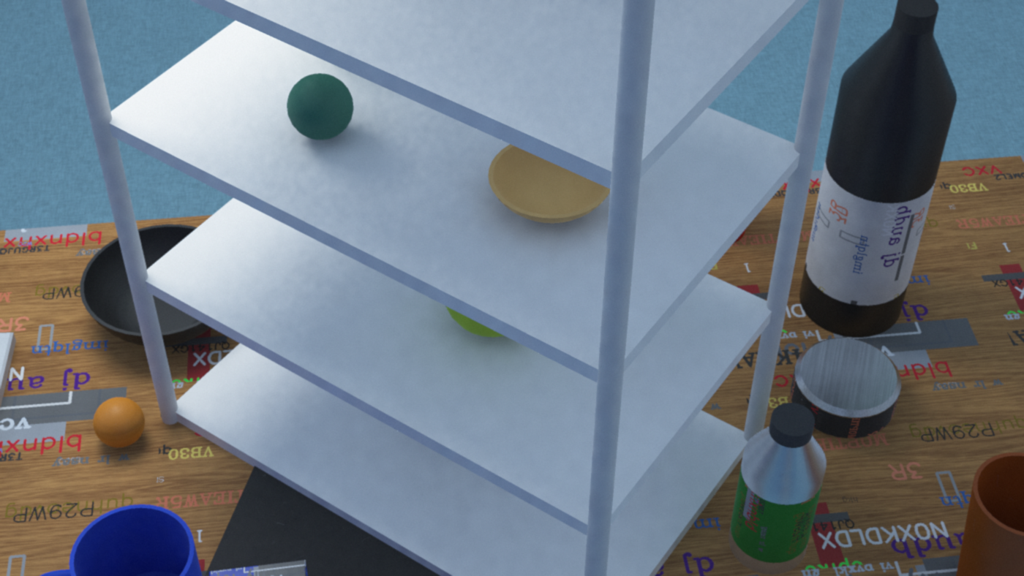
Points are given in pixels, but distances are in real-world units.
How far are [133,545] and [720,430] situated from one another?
46.0 centimetres

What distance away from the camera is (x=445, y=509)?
1.194 meters

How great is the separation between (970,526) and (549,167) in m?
0.397

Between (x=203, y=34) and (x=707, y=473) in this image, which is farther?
(x=203, y=34)

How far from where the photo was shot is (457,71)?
0.844m

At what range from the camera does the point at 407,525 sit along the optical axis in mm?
1183

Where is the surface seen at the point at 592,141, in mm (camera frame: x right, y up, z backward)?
(41, 75, -804)

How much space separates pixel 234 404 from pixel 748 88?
1.545 m

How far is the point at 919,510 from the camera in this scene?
1.210 m

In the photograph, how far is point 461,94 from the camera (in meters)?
0.830

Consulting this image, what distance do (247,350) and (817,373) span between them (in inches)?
18.44

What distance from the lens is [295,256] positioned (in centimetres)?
117.2

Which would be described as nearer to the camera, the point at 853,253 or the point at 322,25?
the point at 322,25

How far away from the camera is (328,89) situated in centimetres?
100.6

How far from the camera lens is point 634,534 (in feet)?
3.866

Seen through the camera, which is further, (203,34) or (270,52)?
(203,34)

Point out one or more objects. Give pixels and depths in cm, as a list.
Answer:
- bottle (878,177): 120.9 cm
- ball (320,106): 100.3 cm

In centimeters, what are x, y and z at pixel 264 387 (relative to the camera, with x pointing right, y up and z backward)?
(-20.2, -8.1, -127.8)
